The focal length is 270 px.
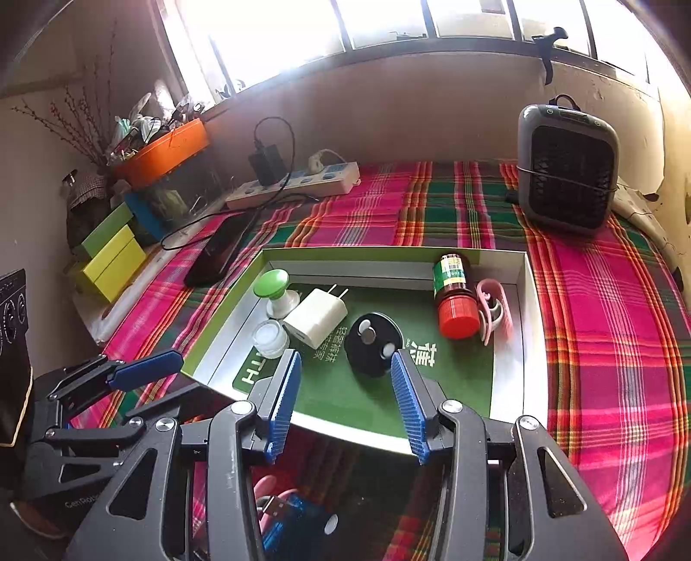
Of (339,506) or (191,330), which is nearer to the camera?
(339,506)

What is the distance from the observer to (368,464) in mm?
133

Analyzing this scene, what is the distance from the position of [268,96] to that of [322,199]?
269 mm

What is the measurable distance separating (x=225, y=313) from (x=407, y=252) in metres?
0.16

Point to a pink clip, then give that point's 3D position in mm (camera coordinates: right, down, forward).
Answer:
[497,310], at (108, 15, 165)

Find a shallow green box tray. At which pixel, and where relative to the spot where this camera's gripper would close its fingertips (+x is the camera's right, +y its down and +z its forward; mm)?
(367, 267), offset (19, -55, 99)

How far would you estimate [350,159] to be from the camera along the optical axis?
453 mm

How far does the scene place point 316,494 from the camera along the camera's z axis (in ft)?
0.41

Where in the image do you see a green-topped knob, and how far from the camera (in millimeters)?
(271, 282), 222 millimeters

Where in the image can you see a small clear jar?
(269,339)

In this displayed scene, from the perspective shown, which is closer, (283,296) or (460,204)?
(283,296)

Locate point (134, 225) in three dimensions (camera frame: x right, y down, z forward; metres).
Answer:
(-0.479, -0.147, 0.456)

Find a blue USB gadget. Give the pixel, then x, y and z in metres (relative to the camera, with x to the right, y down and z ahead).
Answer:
(293,514), at (-0.027, 0.118, 0.100)

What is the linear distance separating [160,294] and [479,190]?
0.48 m

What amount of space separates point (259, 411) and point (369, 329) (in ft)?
0.35

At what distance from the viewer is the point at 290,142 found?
462 mm

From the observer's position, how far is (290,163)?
0.49m

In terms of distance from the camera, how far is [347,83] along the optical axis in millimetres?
349

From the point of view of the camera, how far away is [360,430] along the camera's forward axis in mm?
149

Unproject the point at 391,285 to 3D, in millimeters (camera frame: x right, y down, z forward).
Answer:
(41, -4, 225)

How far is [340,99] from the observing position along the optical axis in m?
0.38

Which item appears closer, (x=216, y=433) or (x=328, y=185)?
(x=216, y=433)

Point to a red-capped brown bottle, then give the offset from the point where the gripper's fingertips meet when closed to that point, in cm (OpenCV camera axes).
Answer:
[453,293], offset (7.2, -3.4, 3.7)
